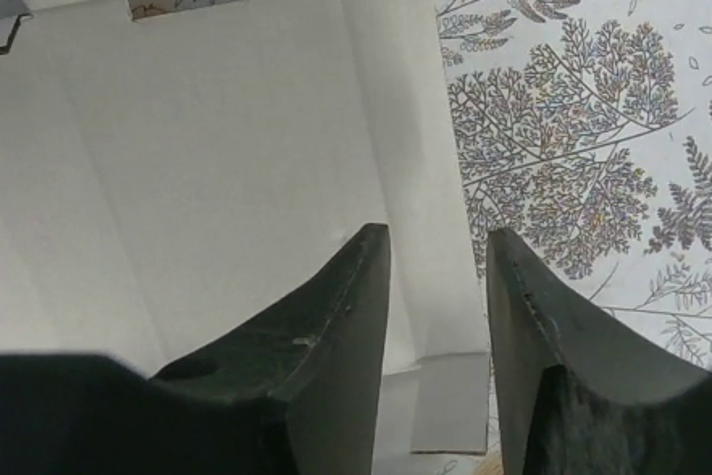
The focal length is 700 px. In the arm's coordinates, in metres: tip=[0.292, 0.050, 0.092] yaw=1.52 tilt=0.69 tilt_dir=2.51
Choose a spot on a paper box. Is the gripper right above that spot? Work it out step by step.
Paper box: pixel (70, 181)
Where the gripper would land: (350, 160)
Gap right in the picture ≈ -0.075 m
Gap up in the picture ≈ -0.001 m
Picture right, in the arm's axes = (cos(yaw), sin(yaw)) = (cos(1.52), sin(1.52)) = (0.051, 0.999)
Picture up, in the arm's axes = (-sin(yaw), cos(yaw)) = (-0.999, 0.051)
Move = gap right × picture right + gap up × picture up = -0.075 × (0.051, 0.999) + (-0.001) × (-0.999, 0.051) = (-0.003, -0.075) m
Goal = tip + move = (0.292, 0.050) + (-0.003, -0.075) = (0.289, -0.025) m
Distance to move = √((-0.003)² + (-0.075)²) = 0.075 m
Lined up (within 0.02 m)? 0.075 ≥ 0.02, so no
